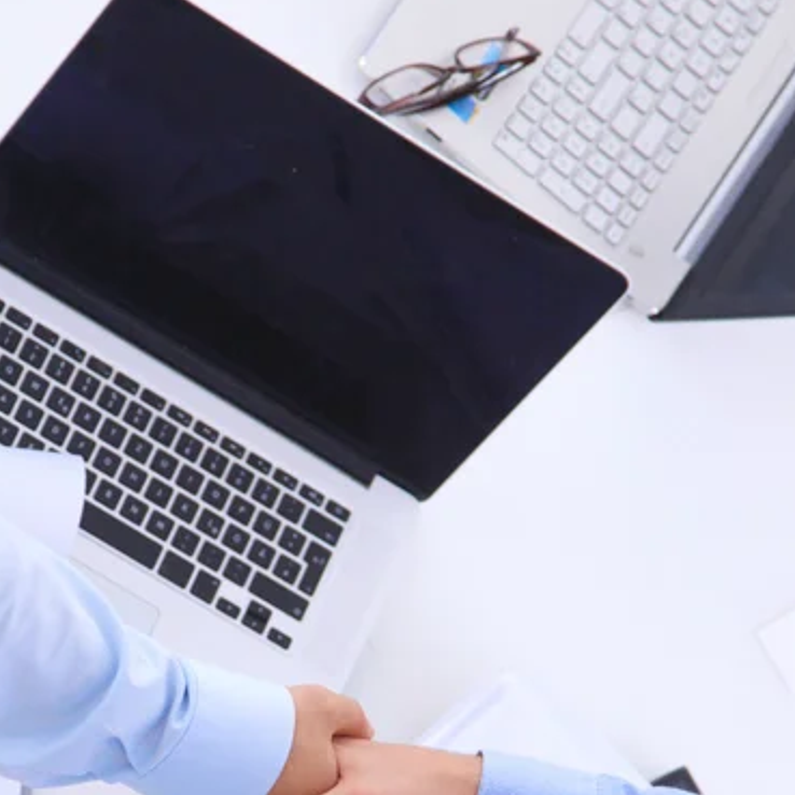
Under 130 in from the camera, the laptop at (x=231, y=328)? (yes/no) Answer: yes
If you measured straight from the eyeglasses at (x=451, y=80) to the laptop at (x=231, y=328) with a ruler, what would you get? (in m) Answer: 0.238
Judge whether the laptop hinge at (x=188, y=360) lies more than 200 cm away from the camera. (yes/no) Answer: no
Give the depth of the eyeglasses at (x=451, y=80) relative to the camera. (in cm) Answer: 143.2
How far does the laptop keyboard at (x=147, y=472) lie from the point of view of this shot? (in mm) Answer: 1380
